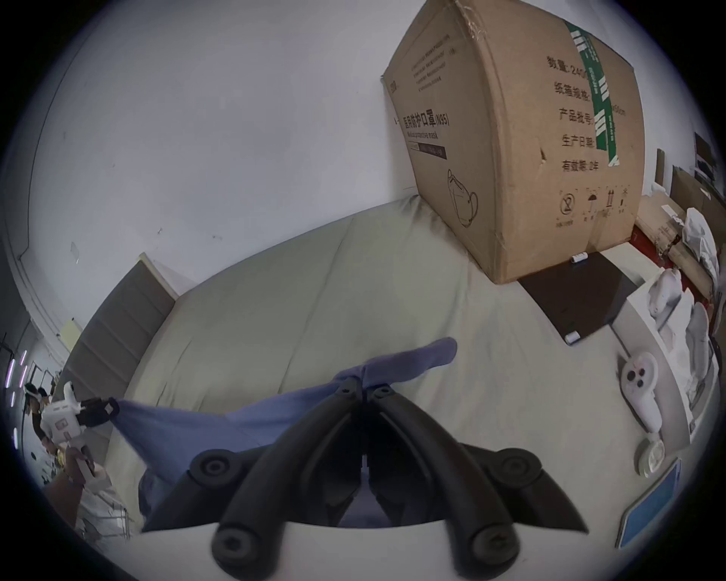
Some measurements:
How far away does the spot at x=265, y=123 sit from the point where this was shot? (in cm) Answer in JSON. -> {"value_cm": 58.7}
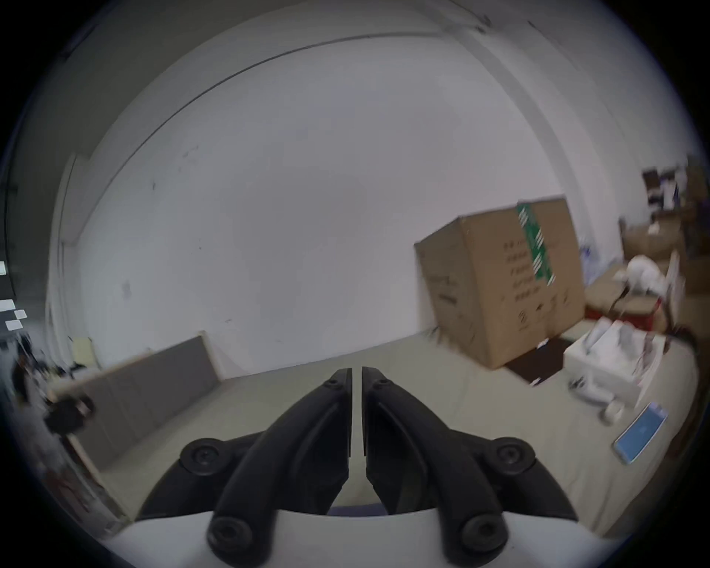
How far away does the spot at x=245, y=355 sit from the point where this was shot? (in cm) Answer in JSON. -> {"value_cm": 122.7}
